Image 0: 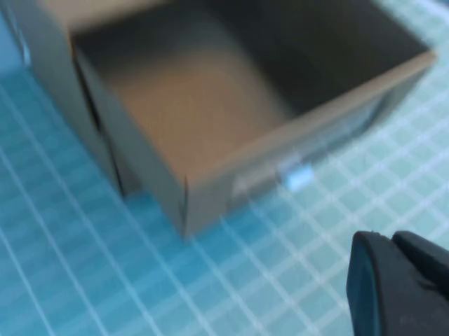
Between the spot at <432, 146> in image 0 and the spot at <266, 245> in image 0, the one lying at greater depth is the spot at <432, 146> in image 0.
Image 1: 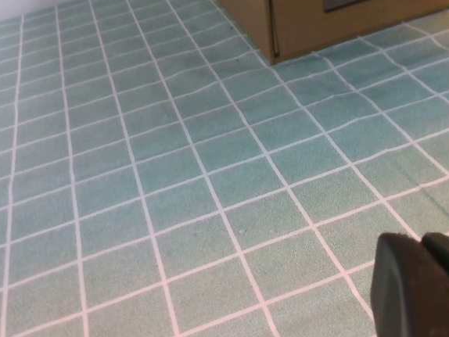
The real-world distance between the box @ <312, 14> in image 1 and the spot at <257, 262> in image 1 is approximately 24.8 cm.
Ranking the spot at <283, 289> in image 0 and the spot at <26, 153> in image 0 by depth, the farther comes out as the spot at <26, 153> in image 0.
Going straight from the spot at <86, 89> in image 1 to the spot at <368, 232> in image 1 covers 32.6 cm.
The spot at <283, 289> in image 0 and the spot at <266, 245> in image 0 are 5.6 cm apart.
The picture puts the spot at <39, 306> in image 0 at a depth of 47.3 cm.
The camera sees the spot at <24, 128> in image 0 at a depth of 62.3 cm.
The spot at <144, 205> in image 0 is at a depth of 54.5 cm.
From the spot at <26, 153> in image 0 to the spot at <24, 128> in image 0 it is 4.9 cm.
